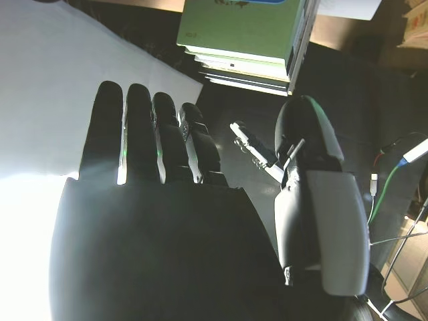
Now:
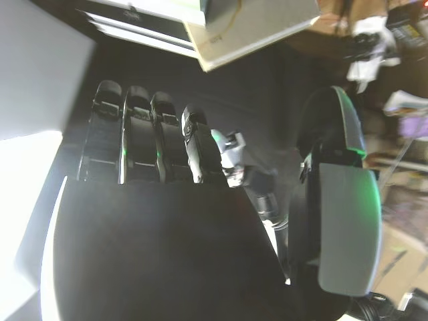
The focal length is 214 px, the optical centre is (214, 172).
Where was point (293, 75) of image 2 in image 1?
[388, 96]
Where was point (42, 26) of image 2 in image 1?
[166, 71]
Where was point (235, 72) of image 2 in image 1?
[321, 95]
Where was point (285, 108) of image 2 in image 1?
[377, 130]
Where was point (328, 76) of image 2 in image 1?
out of view
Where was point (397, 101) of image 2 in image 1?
out of view
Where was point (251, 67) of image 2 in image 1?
[339, 89]
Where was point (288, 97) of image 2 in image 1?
[382, 119]
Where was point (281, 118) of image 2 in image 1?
[372, 140]
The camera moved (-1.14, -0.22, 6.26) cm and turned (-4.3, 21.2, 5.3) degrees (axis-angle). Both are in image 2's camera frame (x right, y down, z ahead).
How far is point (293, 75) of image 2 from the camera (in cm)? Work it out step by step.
Match in image 1: (388, 96)
Lens distortion: too large to triangulate
Estimated depth ~ 83.4 cm
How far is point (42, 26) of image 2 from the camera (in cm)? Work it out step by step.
Match in image 1: (166, 71)
Lens distortion: too large to triangulate
Estimated depth ~ 34.3 cm
